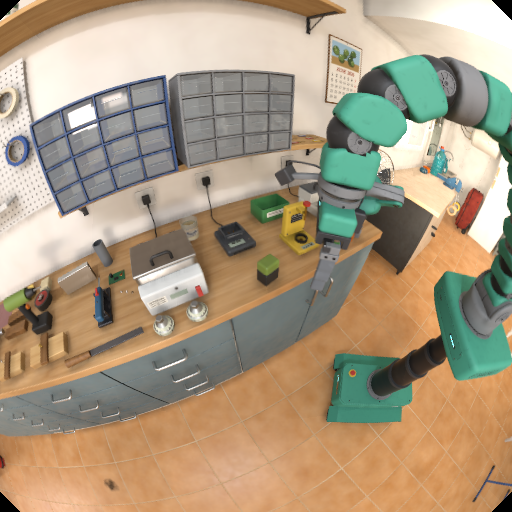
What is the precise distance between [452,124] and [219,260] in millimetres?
4595

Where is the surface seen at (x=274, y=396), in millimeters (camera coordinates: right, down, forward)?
(117, 887, 1115)

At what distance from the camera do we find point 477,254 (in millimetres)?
2053

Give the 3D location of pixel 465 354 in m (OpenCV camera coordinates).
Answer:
(0.568, 0.267, 0.316)

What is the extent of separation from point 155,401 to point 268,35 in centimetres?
186.3

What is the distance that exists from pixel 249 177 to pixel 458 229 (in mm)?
4024

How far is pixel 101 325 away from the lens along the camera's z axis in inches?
20.48

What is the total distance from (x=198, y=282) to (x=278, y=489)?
1291 mm

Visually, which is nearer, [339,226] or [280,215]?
[339,226]

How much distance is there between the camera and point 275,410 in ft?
3.43

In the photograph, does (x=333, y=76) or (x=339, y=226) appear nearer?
(x=339, y=226)

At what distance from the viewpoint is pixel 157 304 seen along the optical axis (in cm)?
55.9

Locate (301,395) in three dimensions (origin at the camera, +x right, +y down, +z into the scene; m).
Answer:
(0.290, 0.890, 1.111)

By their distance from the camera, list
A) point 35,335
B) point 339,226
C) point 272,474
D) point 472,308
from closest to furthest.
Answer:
point 339,226 < point 472,308 < point 35,335 < point 272,474

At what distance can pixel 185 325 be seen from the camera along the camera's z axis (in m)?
0.56

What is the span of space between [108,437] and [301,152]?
2.22 m

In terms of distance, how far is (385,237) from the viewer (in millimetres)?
1801

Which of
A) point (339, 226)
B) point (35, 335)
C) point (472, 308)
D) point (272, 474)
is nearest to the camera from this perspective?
point (339, 226)

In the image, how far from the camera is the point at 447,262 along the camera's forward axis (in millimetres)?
1941

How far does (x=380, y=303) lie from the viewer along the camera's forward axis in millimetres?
1597

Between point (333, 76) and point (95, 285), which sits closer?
point (95, 285)

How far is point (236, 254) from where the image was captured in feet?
2.54

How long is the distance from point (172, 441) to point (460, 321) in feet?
5.02
